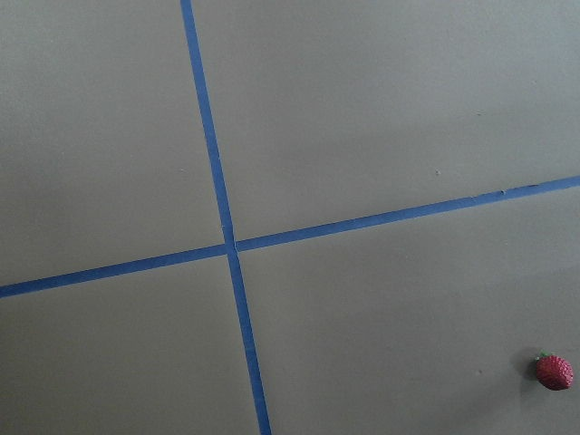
Report the depth value at the surface at (299,118). Give it in inches.

15.6

Range to the surface at (245,214) in inches?

15.3

the depth at the surface at (357,314) in inches?

15.3

